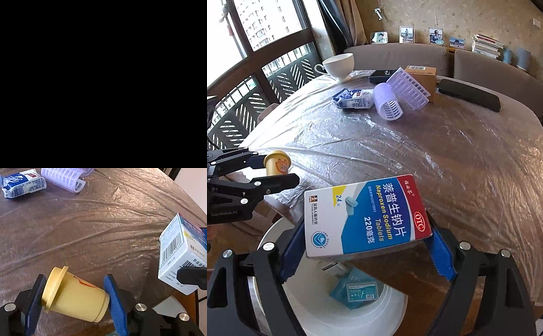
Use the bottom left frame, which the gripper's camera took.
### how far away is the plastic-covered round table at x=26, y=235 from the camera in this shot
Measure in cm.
15.9 cm

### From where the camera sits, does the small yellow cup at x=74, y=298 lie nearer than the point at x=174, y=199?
yes

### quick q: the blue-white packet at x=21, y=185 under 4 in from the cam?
no

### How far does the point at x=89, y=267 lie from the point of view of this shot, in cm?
16.0 cm

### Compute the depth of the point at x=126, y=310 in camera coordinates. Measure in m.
0.079 m

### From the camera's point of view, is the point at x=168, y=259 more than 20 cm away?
no

